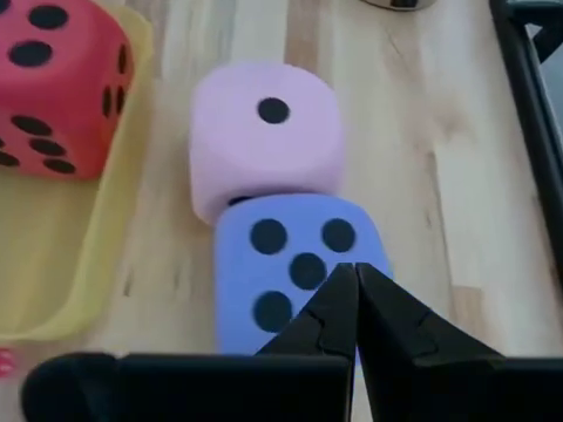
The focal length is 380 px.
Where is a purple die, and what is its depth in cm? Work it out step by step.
Pixel: (287, 235)
Edges: (216, 294), (363, 211)
Size in the image = sqrt((363 - 216)^2 + (294 - 211)^2) = 169 px
True size ≈ 7.8 cm
Depth = focal length * true size / size in the image = 380 * 7.8 / 169 = 17.5 cm
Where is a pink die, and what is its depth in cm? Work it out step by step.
Pixel: (266, 134)
Edges: (190, 145), (343, 136)
Size in the image = sqrt((343 - 190)^2 + (145 - 136)^2) = 153 px
True size ≈ 7.9 cm
Depth = focal length * true size / size in the image = 380 * 7.9 / 153 = 19.6 cm
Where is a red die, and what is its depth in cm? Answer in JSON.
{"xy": [38, 60], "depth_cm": 17.7}
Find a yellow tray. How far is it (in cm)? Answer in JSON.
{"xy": [34, 229], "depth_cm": 22.2}
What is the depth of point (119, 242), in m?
0.221
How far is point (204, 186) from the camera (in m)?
0.192
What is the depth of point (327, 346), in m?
0.060
